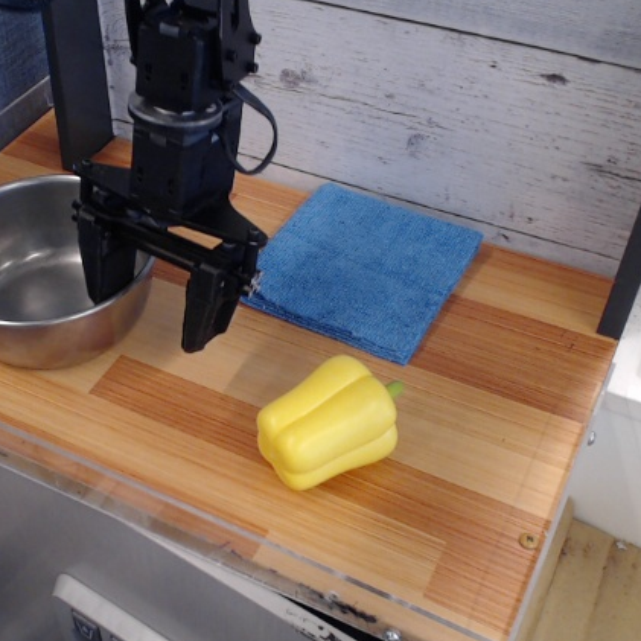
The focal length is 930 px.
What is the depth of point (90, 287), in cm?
44.6
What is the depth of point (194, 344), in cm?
42.5
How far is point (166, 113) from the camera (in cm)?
37.6
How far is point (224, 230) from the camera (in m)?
0.396
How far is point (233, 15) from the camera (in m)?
0.360
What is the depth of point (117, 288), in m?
0.460
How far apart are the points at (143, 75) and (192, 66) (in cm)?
2.3
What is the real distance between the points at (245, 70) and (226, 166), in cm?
4.6
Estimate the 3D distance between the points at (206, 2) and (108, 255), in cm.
12.3
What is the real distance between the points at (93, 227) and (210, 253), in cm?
5.7
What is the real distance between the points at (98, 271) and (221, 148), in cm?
8.4
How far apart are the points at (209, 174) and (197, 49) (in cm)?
6.2
